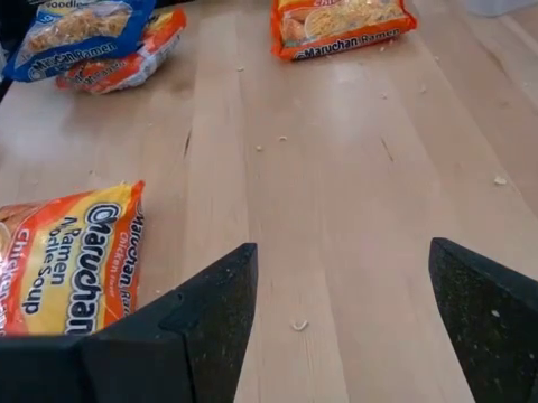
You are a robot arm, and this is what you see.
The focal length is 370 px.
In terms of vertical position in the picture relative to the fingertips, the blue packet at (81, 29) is further up.
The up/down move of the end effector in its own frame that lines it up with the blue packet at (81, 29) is 9 cm up.
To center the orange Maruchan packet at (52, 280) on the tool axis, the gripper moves 15 cm left and 6 cm down.
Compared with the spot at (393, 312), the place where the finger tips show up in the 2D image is higher.
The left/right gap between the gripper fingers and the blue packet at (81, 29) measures 22 cm left.
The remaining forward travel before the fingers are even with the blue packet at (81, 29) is 27 cm.
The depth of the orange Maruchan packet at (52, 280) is 20 cm.
